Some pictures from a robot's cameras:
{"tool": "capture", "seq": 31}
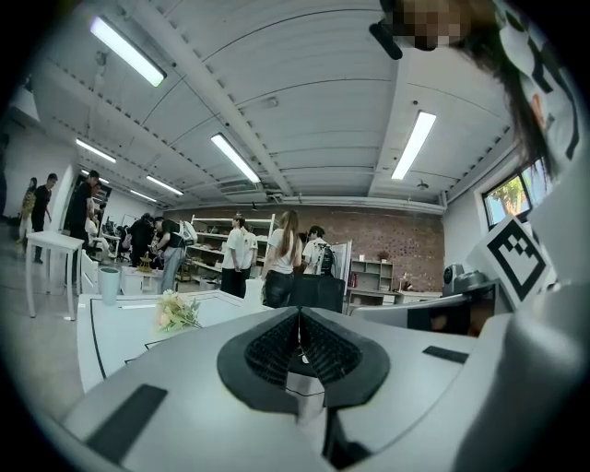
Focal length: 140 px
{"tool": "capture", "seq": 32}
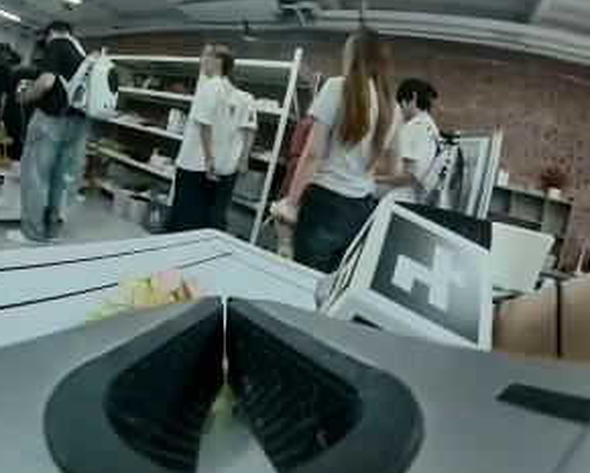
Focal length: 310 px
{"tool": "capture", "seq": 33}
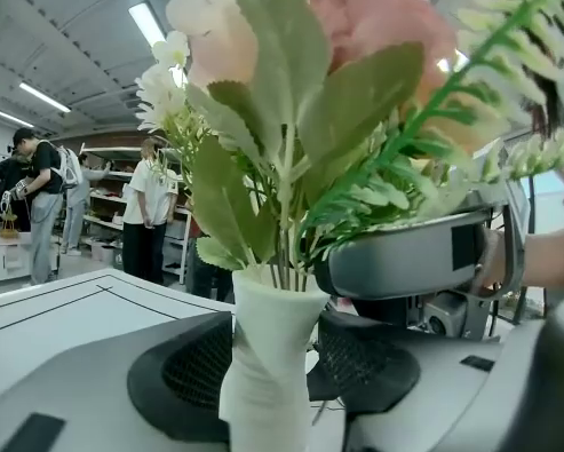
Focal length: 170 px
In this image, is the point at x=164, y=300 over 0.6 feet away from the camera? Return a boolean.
true

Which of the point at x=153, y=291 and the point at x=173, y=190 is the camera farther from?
the point at x=173, y=190

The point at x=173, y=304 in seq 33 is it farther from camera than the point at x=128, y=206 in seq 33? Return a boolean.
false

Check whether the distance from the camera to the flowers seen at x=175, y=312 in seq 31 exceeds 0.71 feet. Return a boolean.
true

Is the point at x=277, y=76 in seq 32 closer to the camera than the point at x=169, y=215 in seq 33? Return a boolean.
false

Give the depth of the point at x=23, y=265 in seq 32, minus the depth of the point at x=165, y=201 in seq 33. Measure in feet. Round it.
-5 feet

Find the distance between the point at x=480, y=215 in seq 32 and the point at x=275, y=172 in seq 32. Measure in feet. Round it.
5 feet

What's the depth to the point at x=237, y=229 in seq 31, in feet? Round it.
7 feet

